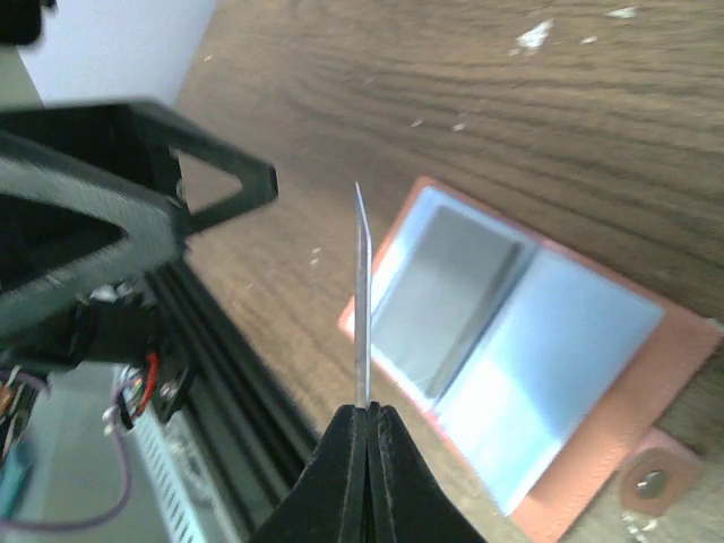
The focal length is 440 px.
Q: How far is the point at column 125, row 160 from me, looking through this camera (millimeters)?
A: 189 millimeters.
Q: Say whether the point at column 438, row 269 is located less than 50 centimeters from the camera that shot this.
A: Yes.
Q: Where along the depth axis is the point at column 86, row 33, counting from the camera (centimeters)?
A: 55.9 centimeters.
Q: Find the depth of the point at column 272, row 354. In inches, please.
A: 12.7 inches.
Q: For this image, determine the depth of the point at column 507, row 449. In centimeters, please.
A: 17.2 centimeters.
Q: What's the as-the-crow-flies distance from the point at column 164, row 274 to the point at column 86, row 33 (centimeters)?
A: 35.0 centimeters.
